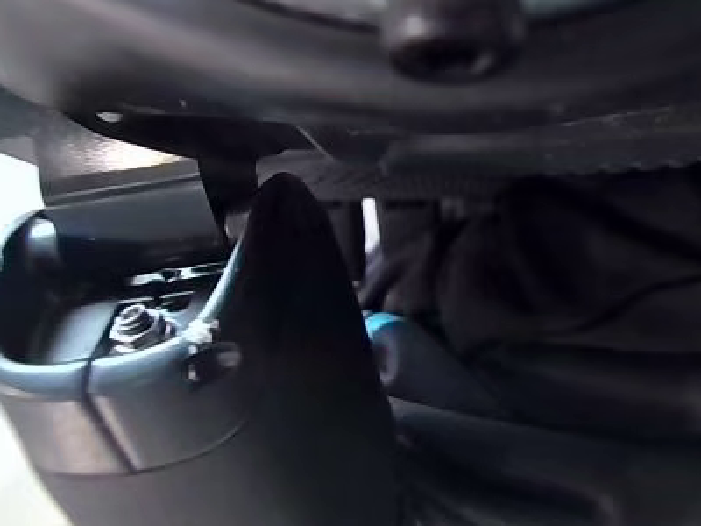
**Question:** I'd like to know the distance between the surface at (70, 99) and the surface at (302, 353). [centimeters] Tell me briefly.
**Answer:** 4cm or so.

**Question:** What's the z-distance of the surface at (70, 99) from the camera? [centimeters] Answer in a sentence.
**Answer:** That's 6cm.

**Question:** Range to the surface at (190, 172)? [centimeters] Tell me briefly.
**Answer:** About 6cm from the camera.

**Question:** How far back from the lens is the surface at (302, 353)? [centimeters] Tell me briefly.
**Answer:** 7cm, roughly.

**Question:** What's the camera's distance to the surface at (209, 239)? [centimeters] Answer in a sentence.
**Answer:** The camera is 7cm from the surface at (209, 239).

